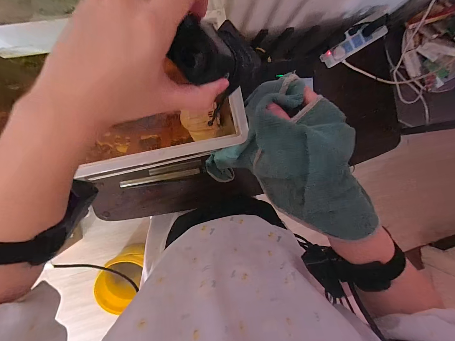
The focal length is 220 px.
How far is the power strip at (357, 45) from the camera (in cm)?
67.0
